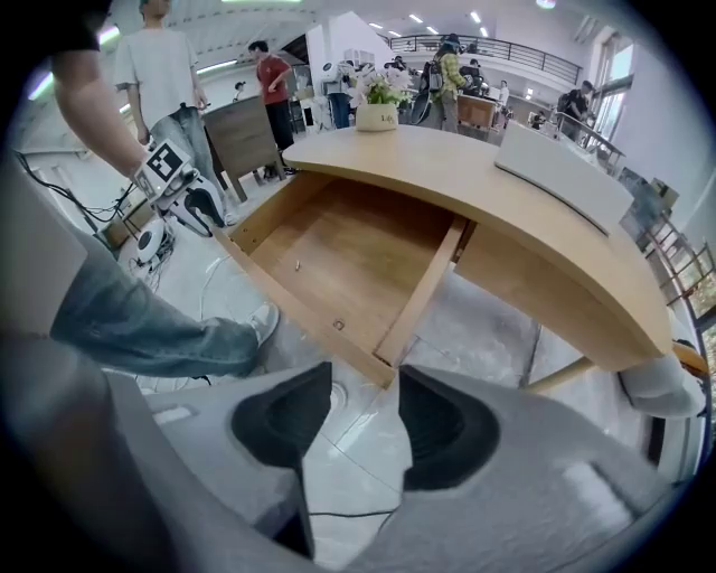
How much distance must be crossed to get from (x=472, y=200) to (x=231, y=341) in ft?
1.924

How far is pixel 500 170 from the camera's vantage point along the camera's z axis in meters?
0.214

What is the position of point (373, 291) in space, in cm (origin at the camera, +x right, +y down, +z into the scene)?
(1.7, 1.5, 24.8)

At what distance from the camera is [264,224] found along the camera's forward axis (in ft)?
1.059

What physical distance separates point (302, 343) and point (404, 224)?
478mm

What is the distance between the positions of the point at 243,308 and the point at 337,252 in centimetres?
59.5

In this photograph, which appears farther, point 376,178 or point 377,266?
point 377,266

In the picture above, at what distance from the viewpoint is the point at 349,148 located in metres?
0.283

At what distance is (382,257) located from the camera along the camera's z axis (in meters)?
0.271

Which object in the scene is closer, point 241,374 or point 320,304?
point 320,304

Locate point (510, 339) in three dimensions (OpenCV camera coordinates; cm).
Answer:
(52.1, 20.3, 46.4)

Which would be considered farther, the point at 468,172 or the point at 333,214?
the point at 333,214

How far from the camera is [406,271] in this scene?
0.254 m

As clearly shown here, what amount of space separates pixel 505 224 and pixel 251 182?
2.156 meters

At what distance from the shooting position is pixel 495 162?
22.5cm

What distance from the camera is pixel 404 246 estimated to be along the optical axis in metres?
0.274

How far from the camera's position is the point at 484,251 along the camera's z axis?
195mm

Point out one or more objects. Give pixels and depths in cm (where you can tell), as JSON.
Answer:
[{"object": "flat white box", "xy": [559, 174]}, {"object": "drawer", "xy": [348, 252], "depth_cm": 28.6}, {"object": "flower pot", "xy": [377, 113]}]
